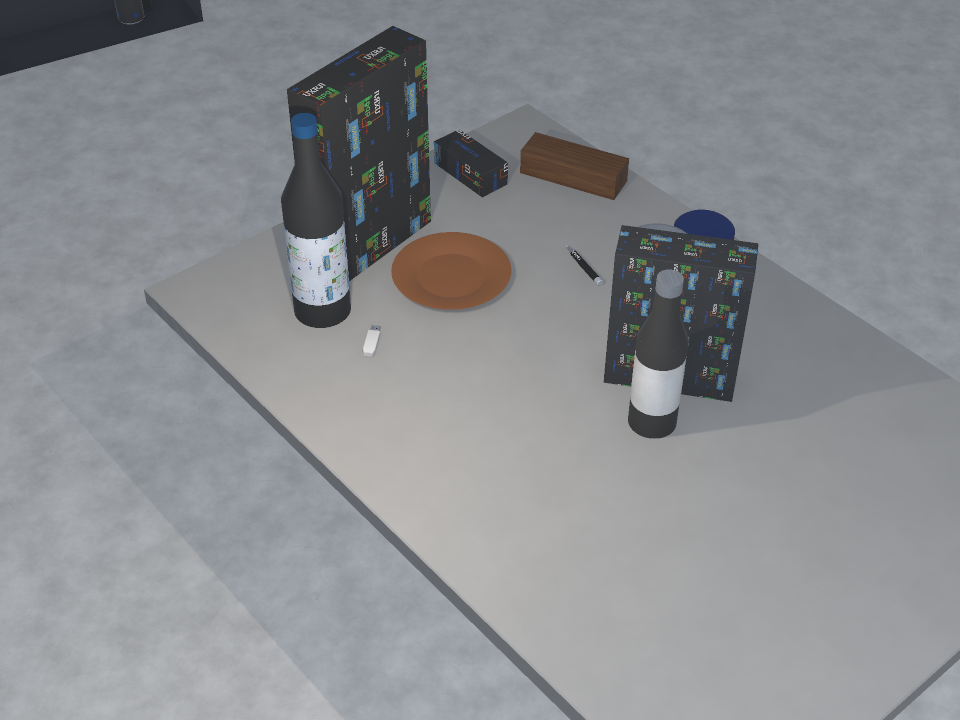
Depth comparison between the pen @ 585,266 and the spot at 653,590: which is farther?
The pen @ 585,266.
Depth comparison between the spot at 770,676 and the box @ 374,140: which is farther?
The box @ 374,140.
Depth comparison between the spot at 433,125 and the plug @ 371,341: which is farther?
The spot at 433,125.
